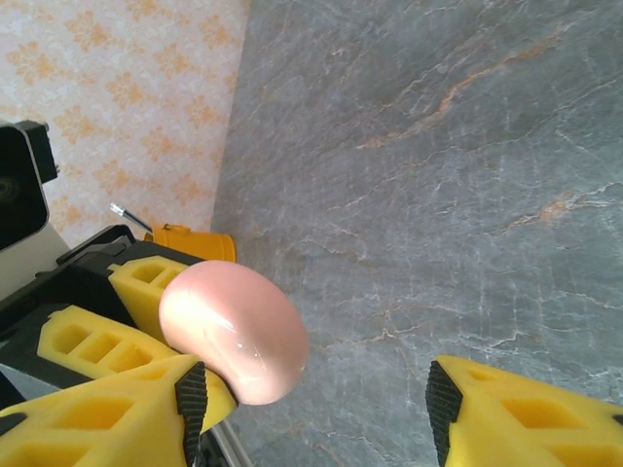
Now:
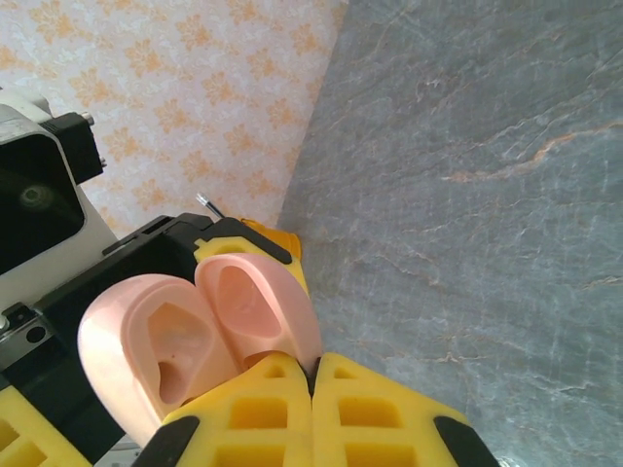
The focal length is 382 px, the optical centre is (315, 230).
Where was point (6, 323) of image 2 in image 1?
out of view
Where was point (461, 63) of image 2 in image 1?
[362, 27]
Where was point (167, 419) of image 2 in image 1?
on the gripper
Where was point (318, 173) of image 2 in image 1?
[243, 167]
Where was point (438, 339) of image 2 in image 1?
[372, 316]
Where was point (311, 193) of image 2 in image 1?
[239, 188]
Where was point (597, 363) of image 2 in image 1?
[523, 309]
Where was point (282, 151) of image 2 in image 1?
[208, 151]
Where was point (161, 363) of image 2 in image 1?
moved
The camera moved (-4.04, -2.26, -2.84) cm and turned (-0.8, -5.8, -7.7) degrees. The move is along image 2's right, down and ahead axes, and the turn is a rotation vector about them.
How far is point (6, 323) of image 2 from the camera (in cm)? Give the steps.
Same point in image 1: out of view, so can't triangulate
Estimated depth ≈ 13.4 cm
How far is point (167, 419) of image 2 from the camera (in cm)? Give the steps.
Same point in image 1: it moves with the camera, so can't triangulate
Estimated depth ≈ 6.2 cm
